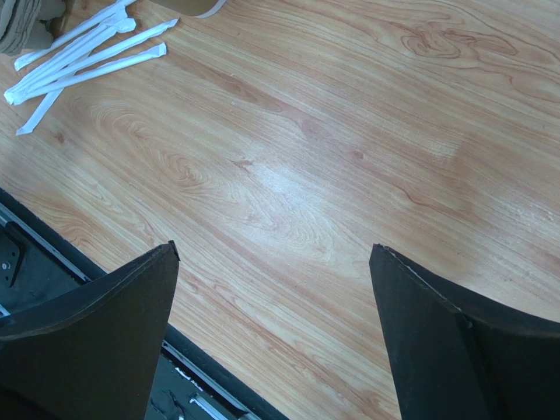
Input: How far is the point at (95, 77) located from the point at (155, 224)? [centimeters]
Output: 18 cm.
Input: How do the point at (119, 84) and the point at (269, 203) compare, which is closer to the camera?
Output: The point at (269, 203).
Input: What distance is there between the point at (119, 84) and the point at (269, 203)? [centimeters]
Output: 23 cm.
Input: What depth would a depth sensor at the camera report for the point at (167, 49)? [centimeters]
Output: 39 cm.
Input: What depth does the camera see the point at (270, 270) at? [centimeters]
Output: 37 cm.
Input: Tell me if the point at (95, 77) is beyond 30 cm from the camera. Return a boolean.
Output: True
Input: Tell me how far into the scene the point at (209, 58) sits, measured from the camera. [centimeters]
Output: 37 cm.
